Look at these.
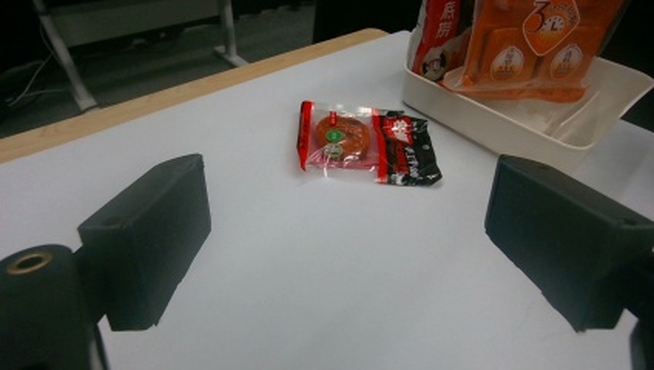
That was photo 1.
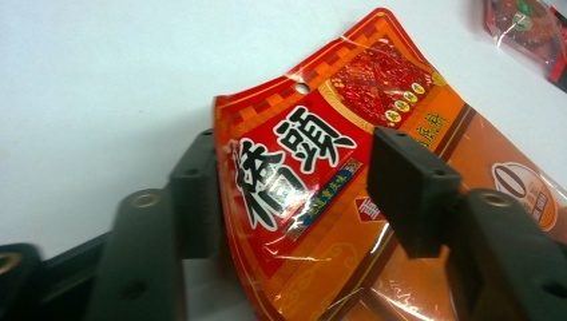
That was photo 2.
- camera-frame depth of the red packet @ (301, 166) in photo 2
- I'd say 4.8 inches.
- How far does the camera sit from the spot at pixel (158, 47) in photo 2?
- Its depth is about 5.3 inches.
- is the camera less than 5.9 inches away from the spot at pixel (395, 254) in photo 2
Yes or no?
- Yes.
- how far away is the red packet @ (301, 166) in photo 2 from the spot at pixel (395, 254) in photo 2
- I'd say 1.9 inches.
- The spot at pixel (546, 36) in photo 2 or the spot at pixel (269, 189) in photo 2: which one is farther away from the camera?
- It would be the spot at pixel (546, 36) in photo 2.
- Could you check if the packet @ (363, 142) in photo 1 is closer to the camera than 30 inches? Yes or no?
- Yes.
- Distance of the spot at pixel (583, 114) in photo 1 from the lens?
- Estimated at 15.2 inches.
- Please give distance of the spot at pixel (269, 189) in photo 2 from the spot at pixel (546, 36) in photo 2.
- Somewhere around 12.5 inches.
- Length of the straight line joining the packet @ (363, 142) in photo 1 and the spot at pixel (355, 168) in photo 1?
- Straight line: 1.2 inches.
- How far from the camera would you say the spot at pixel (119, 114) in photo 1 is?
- Its depth is about 15.9 inches.
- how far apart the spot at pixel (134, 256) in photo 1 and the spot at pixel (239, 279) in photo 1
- Looks like 8.0 inches.
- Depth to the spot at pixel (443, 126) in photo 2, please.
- 6.0 inches, roughly.
